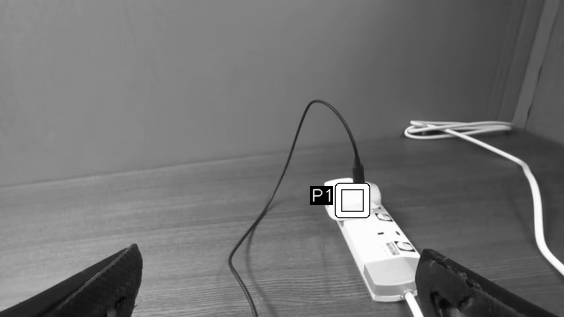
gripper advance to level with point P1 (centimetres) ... 22.8
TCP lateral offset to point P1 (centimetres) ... right by 8.9
